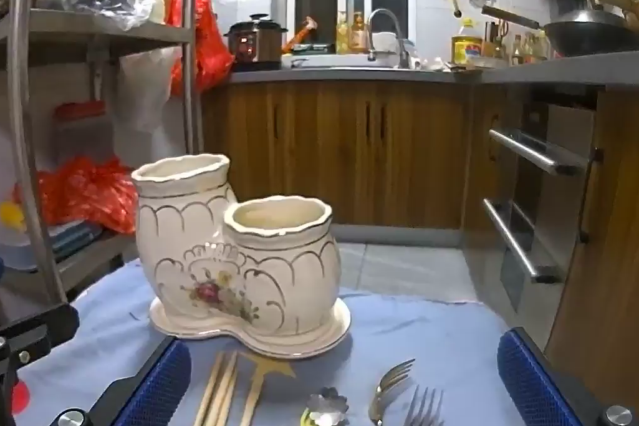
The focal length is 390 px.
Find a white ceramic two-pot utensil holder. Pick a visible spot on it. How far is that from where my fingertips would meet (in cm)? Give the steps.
Where the fingertips would meet: at (350, 336), depth ≈ 12.9 cm
White ceramic two-pot utensil holder: at (257, 278), depth ≈ 25.5 cm
Ahead = object depth − fingertip depth = 25.5 − 12.9 = 12.6 cm
Right of the fingertips ≈ -6.2 cm
Down from the fingertips ≈ -0.4 cm
Straight-line distance = √(ahead² + right² + down²) = √(12.6² + (-6.2)² + (-0.4)²) = 14.0 cm
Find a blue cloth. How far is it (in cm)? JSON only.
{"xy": [388, 325], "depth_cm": 34.0}
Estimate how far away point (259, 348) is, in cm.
28.0
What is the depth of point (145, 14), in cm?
59.5
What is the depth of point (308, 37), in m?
2.08
